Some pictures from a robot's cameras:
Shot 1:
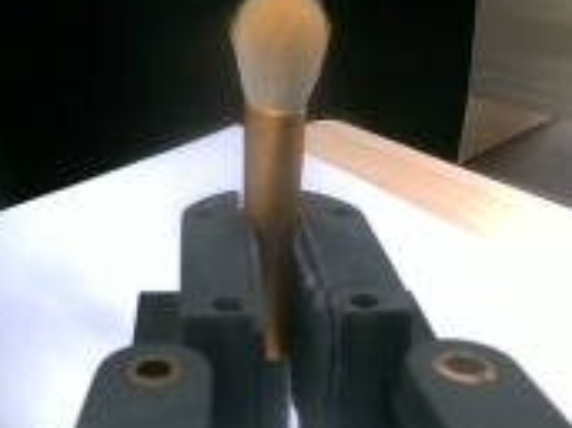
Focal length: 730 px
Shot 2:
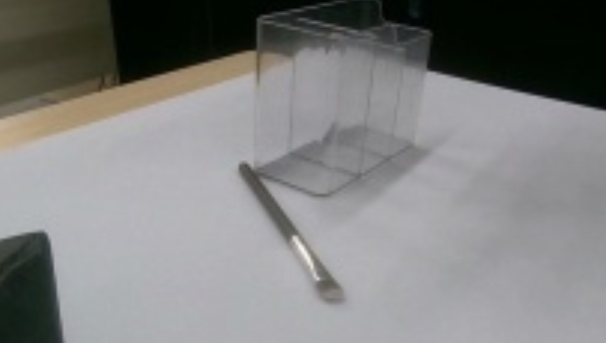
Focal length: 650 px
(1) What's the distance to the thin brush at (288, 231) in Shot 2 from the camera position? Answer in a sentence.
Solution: The camera sees the thin brush at (288, 231) in Shot 2 at a depth of 0.356 m.
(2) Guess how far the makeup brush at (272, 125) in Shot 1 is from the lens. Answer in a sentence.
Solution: The distance between the lens and the makeup brush at (272, 125) in Shot 1 is 0.091 m.
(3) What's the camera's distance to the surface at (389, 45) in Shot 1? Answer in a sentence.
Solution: Looking through the camera, the surface at (389, 45) in Shot 1 is about 1.498 m away.
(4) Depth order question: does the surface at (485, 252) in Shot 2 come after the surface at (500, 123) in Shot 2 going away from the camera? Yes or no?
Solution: no
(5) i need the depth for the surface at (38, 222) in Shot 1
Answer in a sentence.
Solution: The surface at (38, 222) in Shot 1 lies at roughly 0.542 m from the camera.
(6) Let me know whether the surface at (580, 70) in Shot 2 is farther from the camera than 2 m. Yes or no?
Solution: no
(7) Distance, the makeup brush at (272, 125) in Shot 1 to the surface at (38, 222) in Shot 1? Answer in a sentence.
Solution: The segment joining the makeup brush at (272, 125) in Shot 1 and the surface at (38, 222) in Shot 1 has a length of 0.490 m.
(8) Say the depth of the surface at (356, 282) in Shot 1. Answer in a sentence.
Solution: The distance from the camera to the surface at (356, 282) in Shot 1 is 0.081 m.
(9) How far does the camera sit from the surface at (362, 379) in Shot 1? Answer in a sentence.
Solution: Looking through the camera, the surface at (362, 379) in Shot 1 is about 0.078 m away.
